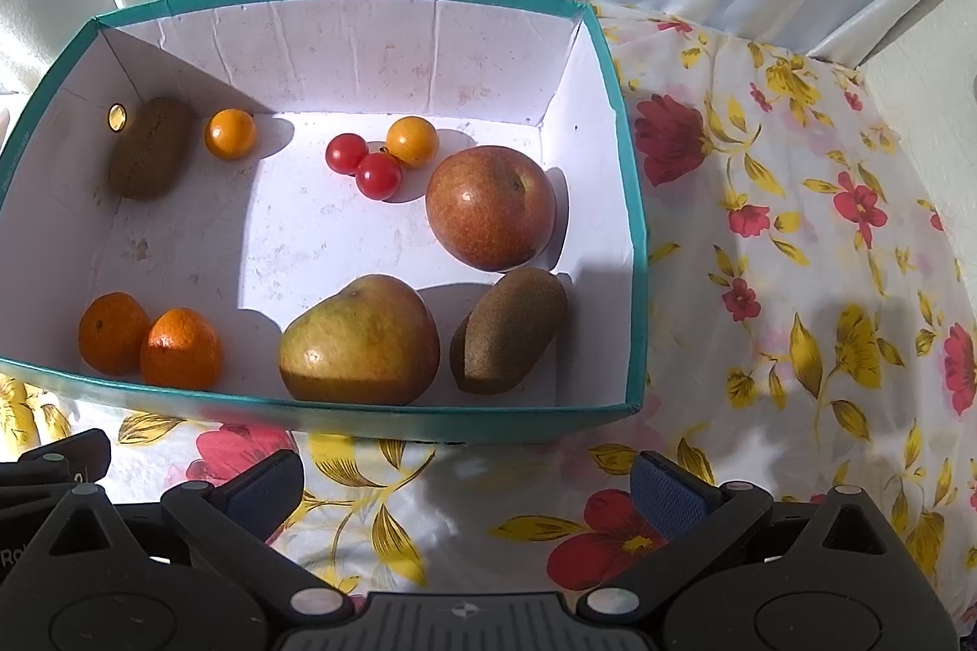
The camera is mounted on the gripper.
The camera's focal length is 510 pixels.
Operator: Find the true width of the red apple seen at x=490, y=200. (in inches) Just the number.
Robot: 2.6
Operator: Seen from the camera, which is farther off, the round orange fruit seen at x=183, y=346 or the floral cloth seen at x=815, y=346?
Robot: floral cloth
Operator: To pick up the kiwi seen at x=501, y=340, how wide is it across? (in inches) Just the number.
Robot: 1.5
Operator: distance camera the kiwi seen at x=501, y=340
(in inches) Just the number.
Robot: 8.6
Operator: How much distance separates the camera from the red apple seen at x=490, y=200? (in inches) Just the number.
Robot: 9.1
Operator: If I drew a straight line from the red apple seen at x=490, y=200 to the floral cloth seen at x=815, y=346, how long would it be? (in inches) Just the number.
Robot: 9.7
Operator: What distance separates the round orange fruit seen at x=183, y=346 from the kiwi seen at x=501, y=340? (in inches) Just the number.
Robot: 5.9
